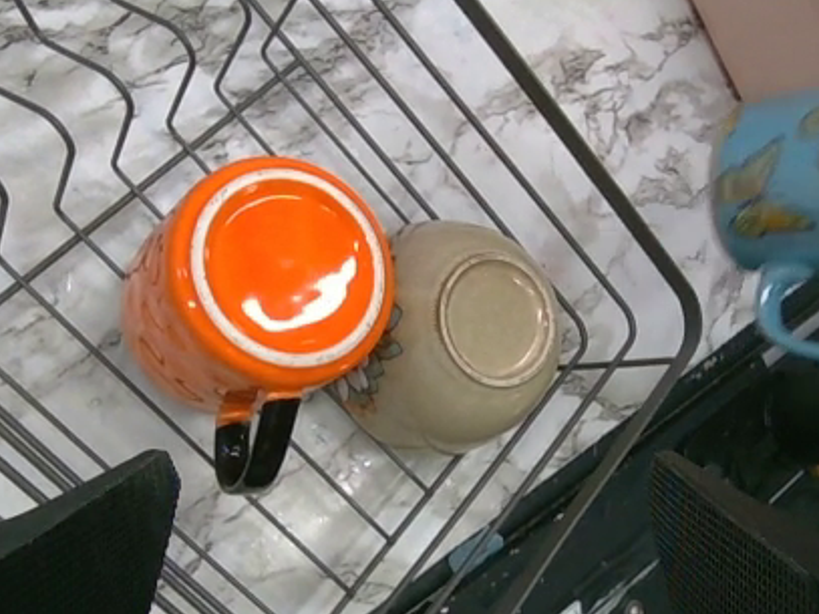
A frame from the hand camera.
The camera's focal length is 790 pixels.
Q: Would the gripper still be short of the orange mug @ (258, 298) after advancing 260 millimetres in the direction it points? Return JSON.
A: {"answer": false}
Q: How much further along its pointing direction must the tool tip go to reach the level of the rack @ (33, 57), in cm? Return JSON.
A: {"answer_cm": 24.0}
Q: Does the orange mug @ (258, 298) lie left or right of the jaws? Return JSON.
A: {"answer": "left"}
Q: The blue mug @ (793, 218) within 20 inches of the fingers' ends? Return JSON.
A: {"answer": true}
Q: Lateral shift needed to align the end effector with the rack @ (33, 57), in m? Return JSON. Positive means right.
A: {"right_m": -0.172}
